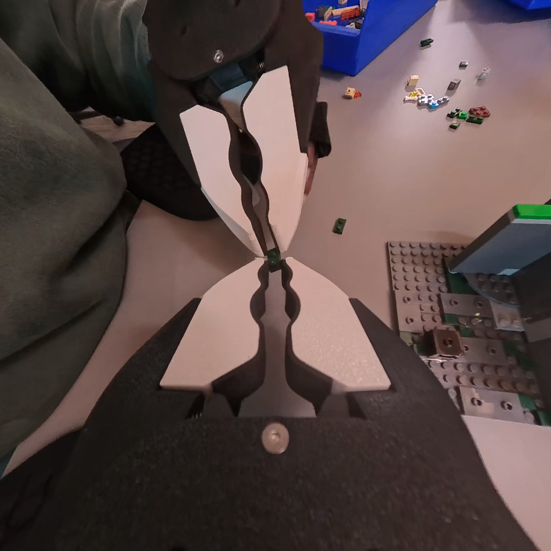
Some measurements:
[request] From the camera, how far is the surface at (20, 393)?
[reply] Approximately 15.6 cm.
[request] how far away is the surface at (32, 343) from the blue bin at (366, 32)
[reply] 46.5 cm
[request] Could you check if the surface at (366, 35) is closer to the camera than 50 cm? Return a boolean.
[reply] True
